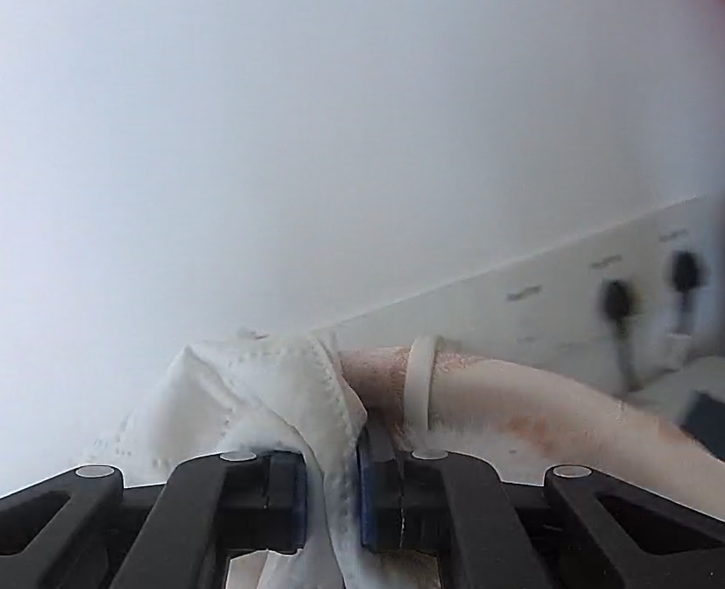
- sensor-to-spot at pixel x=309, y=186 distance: 40.7 cm
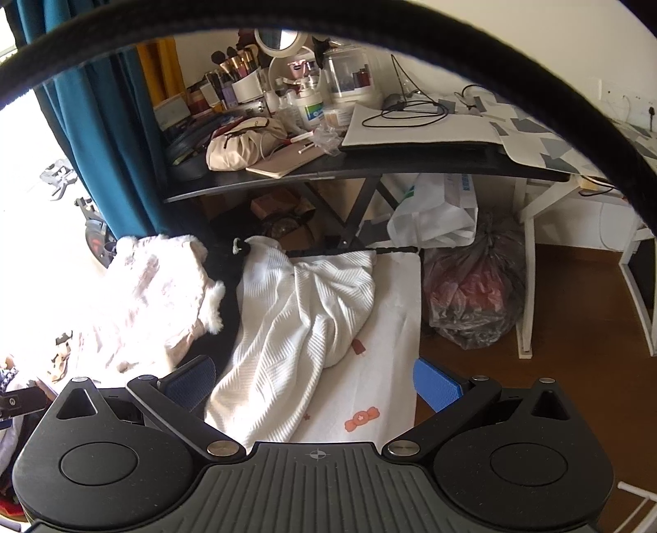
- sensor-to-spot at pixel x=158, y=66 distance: 75.8 cm
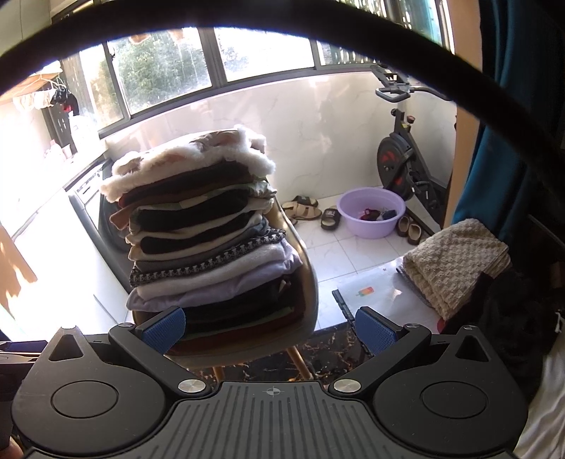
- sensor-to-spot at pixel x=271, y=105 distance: 164.7 cm
